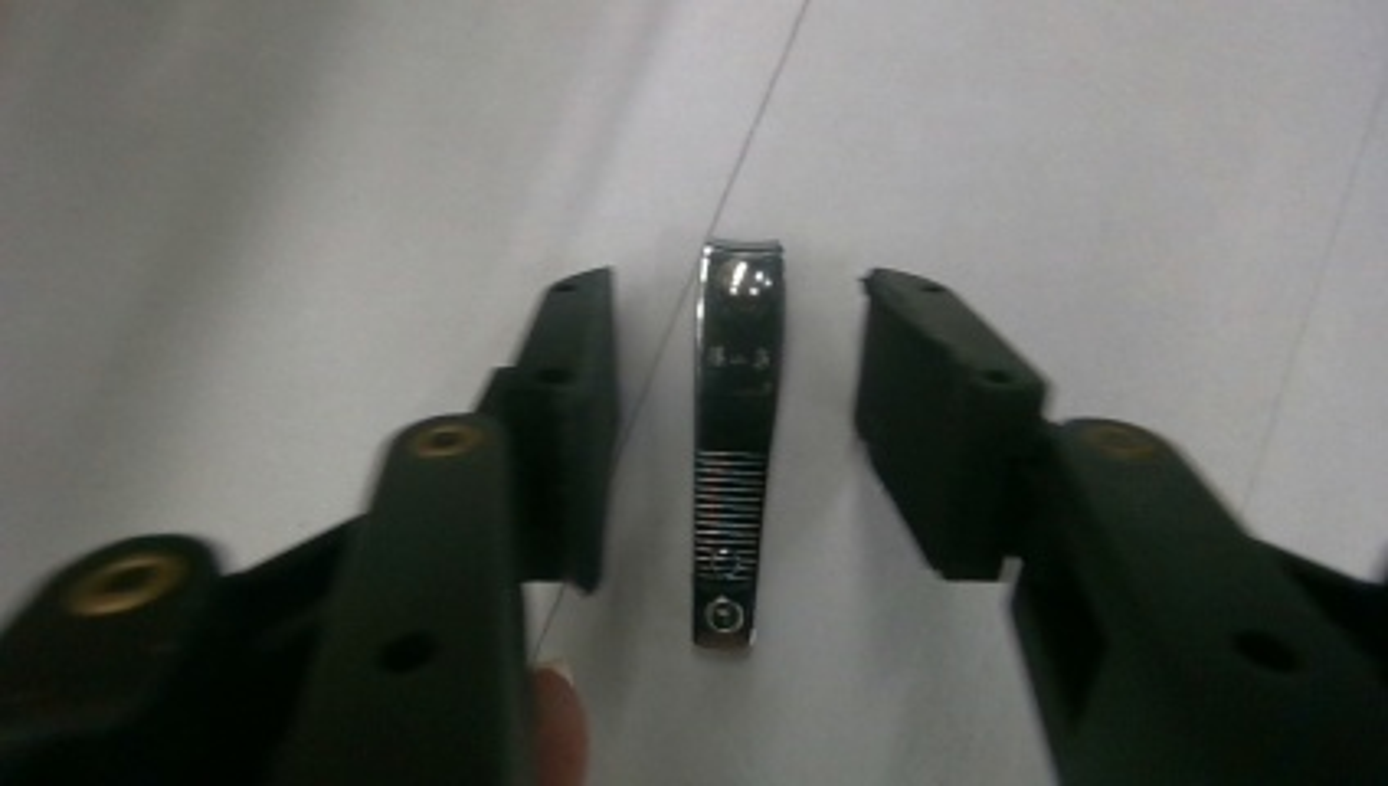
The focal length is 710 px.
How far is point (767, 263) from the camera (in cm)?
10.5
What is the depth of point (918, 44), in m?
0.114
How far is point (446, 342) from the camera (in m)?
0.107
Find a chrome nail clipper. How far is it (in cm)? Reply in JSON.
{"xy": [738, 443], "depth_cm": 10.1}
